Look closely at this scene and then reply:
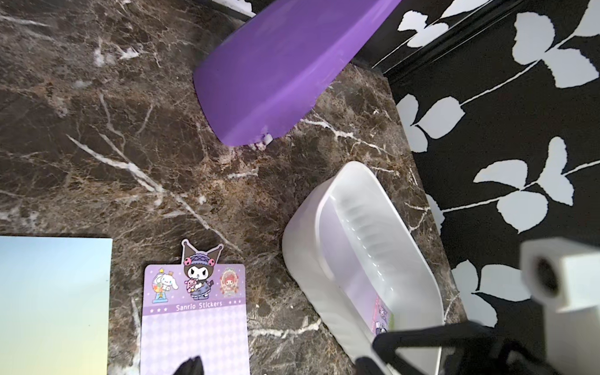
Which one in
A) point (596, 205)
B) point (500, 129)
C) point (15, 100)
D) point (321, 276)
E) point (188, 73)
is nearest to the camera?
point (15, 100)

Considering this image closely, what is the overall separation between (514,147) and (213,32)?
61.8 cm

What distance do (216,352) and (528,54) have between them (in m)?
0.74

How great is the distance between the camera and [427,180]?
761 mm

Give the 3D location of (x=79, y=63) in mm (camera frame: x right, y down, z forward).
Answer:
(-182, -95, 232)

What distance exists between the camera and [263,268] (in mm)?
303

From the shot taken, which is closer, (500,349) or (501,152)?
(500,349)

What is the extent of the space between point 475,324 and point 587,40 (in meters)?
0.61

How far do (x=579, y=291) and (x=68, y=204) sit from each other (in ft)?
1.01

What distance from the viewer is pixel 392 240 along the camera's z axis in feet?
1.36

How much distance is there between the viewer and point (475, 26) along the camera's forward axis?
66.7 centimetres

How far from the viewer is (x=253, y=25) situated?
0.27 meters

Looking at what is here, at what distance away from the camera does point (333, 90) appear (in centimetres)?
52.8

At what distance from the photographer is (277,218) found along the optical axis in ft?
1.11

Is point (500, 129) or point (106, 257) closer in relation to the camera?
point (106, 257)

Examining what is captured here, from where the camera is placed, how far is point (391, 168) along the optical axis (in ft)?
1.97

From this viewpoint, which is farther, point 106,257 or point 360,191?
point 360,191

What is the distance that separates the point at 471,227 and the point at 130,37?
0.73m

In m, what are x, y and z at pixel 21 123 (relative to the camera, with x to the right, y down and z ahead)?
(-0.194, -0.042, 0.191)

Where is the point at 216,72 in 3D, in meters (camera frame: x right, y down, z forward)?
(-0.082, -0.103, 0.286)

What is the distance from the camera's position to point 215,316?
0.814 feet

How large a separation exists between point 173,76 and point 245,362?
0.27 metres

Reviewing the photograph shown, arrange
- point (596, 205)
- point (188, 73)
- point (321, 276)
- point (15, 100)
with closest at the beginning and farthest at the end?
point (15, 100)
point (321, 276)
point (188, 73)
point (596, 205)
